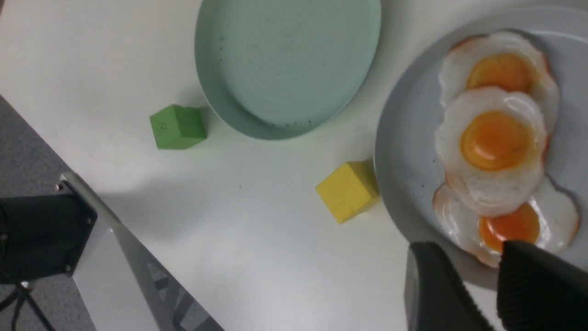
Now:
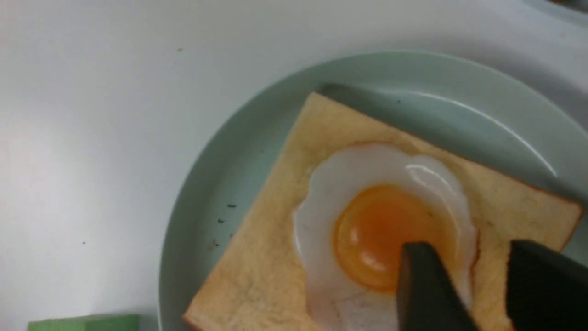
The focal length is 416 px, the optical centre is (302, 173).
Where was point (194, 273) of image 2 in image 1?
[214, 73]
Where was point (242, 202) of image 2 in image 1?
[226, 33]
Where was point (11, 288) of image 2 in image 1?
[135, 127]
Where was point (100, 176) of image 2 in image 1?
[158, 53]
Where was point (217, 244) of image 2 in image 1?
[221, 58]
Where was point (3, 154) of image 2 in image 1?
[107, 65]
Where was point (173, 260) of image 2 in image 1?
[201, 68]
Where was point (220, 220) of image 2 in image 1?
[219, 46]
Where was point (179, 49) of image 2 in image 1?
out of view
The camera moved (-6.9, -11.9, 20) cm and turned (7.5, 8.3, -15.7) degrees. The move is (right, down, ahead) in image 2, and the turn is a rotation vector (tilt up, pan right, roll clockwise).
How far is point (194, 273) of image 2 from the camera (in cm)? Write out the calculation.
In image 1: (214, 73)
Lens distortion: small
Without the rotation = (214, 73) rotated by (-7.5, -8.3, 15.7) degrees = (176, 98)
Disparity in y = 98 - 273 = -175 px
Pixels from centre = 98 - 173 = -75 px
Depth = (focal length · move down - pixels from centre · move ahead) / disparity = (416 · (-11.9) - (-75) · 20) / (-175) = (-4950.4 - (-1500)) / (-175) = -3450.4 / (-175) = 19.7 cm
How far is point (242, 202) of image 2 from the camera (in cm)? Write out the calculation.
In image 1: (226, 33)
Lens distortion: small
Without the rotation = (226, 33) rotated by (-7.5, -8.3, 15.7) degrees = (200, 64)
Disparity in y = 64 - 202 = -138 px
Pixels from centre = 64 - 173 = -109 px
Depth = (focal length · move down - pixels from centre · move ahead) / disparity = (416 · (-11.9) - (-109) · 20) / (-138) = (-4950.4 - (-2180)) / (-138) = -2770.4 / (-138) = 20.1 cm
